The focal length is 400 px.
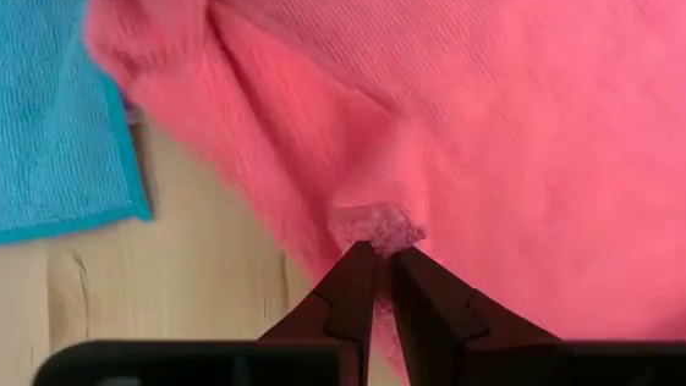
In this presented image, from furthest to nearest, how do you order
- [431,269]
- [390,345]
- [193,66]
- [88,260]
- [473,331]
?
[88,260]
[193,66]
[390,345]
[431,269]
[473,331]

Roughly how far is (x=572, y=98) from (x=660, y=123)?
0.133 ft

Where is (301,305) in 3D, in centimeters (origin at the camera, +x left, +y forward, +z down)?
(0.7, 6.9, 1.9)

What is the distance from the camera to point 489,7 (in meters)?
0.15

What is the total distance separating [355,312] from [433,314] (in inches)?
0.62

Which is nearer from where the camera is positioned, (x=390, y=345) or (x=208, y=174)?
(x=390, y=345)

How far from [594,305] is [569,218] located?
0.128ft

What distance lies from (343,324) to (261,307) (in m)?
0.10

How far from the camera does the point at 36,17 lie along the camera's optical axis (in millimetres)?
150

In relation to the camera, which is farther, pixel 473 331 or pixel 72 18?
pixel 72 18

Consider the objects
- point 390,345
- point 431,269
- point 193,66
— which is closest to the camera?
point 431,269

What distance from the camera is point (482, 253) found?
158 millimetres

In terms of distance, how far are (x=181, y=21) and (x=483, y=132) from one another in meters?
0.12

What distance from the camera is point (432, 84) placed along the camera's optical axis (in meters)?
0.15

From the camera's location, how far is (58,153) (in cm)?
14.9

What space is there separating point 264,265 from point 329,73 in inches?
3.00

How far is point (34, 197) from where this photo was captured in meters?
0.15

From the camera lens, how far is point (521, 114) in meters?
0.16

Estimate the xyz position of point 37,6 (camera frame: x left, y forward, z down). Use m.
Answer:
(0.115, 0.150, -0.070)

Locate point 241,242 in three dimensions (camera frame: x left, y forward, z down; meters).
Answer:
(0.039, 0.154, 0.019)

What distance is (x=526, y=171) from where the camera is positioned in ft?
0.52

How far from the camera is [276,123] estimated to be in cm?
13.7

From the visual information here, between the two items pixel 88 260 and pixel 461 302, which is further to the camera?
pixel 88 260
